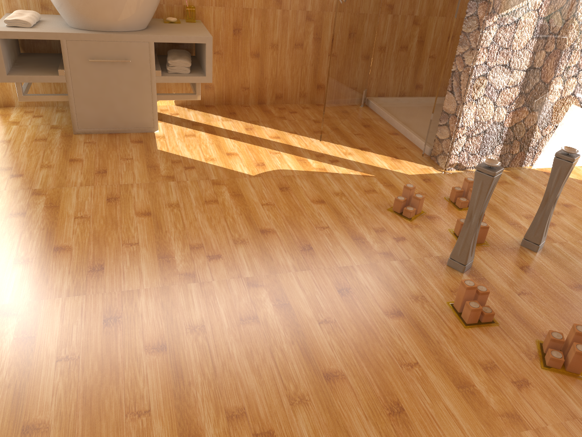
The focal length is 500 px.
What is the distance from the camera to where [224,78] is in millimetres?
3533

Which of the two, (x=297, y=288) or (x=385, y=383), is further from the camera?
(x=297, y=288)

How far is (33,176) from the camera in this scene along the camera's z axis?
2472 millimetres

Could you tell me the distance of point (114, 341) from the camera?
1.59 metres

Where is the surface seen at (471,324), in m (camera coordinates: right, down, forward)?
(0.65, 0.38, 1.80)

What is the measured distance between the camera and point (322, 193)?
8.46ft

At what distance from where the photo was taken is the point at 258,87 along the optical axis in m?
3.64

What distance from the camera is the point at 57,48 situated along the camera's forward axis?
314cm

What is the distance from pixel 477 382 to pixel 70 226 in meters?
1.68

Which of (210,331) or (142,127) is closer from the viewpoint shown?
(210,331)

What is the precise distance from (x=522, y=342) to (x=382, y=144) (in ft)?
5.71

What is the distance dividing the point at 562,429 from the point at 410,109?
2.81 metres

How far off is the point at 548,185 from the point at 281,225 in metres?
1.16

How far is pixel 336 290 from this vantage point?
1.91 meters

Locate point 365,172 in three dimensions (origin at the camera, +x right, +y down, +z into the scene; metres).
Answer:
(0.42, -0.26, 2.84)

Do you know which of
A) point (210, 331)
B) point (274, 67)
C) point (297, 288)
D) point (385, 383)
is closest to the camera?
point (385, 383)

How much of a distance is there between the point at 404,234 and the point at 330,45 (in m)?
1.88

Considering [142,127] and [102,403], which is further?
[142,127]

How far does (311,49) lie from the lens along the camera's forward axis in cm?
360

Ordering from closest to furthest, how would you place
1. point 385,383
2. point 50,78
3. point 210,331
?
point 385,383 → point 210,331 → point 50,78

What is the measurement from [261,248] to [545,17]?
1895 mm

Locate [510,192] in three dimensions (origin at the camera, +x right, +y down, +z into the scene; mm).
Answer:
(1206, -142, 2775)

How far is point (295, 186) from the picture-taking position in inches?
103
